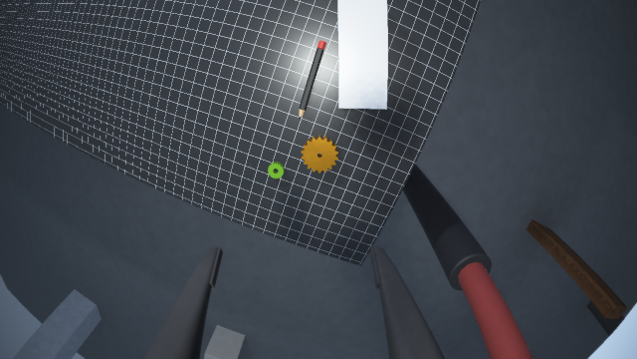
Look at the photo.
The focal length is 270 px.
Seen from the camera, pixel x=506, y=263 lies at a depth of 1.26 m.
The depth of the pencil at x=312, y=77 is 0.34 m.
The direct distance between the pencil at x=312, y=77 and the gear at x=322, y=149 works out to 0.10 m.
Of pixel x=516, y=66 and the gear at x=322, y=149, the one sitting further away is pixel x=516, y=66.
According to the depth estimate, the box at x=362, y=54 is 0.30 m from the camera.
